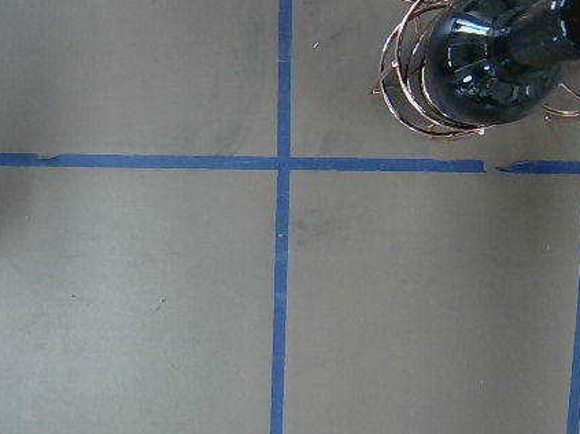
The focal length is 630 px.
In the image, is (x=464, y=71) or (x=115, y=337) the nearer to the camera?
(x=464, y=71)

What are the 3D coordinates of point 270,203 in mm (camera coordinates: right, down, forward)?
(-15, -11, 493)

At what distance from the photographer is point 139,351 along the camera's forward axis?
0.501 metres

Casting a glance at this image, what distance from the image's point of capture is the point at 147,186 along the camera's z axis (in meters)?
0.491

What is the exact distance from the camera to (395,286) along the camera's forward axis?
0.498m

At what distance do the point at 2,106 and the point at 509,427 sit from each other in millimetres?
474

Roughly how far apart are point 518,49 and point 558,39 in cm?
3.7

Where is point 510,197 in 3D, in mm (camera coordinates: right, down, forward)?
(170, -15, 494)

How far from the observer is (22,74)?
48.4 centimetres

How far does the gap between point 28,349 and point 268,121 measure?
0.265 meters

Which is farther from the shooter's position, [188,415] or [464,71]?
[188,415]

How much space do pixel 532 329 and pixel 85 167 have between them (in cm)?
37.3

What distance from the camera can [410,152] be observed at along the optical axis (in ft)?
1.610

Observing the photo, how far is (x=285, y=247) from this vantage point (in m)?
0.495

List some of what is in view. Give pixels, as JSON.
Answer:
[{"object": "basket", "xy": [418, 17]}]

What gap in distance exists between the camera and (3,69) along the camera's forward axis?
0.483m

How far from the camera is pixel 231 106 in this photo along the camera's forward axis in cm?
48.7
